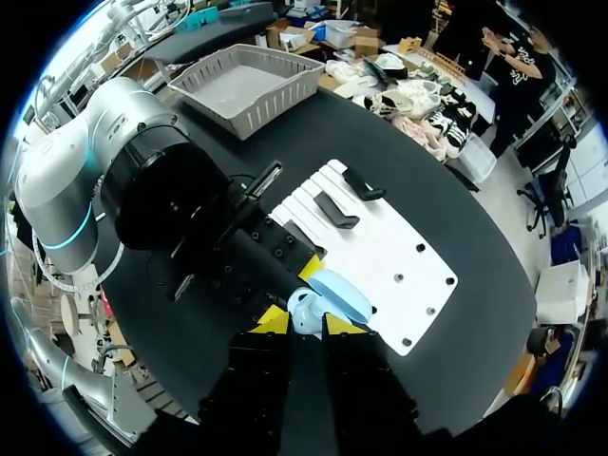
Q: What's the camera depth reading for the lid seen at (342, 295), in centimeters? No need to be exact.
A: 11 cm
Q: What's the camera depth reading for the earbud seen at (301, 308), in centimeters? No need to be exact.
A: 12 cm
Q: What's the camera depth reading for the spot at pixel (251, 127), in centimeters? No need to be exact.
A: 32 cm
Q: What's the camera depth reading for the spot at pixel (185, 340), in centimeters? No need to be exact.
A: 25 cm
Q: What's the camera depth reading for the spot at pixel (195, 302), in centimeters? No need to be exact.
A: 27 cm
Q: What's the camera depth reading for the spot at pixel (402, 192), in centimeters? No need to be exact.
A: 31 cm
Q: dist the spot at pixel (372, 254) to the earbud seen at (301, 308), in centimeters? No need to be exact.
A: 18 cm
